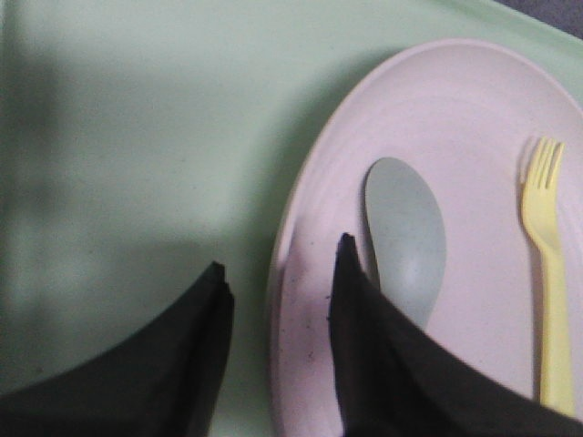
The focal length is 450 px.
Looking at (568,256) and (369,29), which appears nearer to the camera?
(369,29)

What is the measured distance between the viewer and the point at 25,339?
0.114m

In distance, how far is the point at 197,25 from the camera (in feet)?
0.495

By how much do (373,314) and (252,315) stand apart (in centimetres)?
6.1

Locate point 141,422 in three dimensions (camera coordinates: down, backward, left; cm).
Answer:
(2.9, -5.8, 1.9)

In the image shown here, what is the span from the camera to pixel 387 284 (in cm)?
16.2

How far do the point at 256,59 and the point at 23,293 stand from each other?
104mm

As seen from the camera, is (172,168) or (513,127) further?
(513,127)

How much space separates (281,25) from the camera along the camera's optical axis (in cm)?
16.9

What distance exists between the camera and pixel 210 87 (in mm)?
150

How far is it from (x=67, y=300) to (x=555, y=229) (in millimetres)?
222

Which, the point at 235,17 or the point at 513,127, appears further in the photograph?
the point at 513,127

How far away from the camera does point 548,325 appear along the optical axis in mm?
219

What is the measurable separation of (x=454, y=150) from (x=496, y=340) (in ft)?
0.295

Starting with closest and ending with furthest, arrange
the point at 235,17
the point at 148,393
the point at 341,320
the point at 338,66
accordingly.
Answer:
the point at 148,393
the point at 341,320
the point at 235,17
the point at 338,66

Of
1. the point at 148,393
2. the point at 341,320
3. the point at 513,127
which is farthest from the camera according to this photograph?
the point at 513,127

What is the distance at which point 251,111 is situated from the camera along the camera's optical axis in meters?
0.157

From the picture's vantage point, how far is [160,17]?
0.474 ft

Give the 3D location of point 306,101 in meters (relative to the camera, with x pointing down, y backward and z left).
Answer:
(-0.037, -0.170, -0.005)

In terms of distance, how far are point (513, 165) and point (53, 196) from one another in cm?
21.2

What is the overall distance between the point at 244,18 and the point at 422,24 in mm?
96

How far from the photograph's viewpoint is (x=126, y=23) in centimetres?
13.9

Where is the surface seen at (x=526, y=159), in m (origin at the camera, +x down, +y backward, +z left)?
(-0.020, -0.236, -0.122)
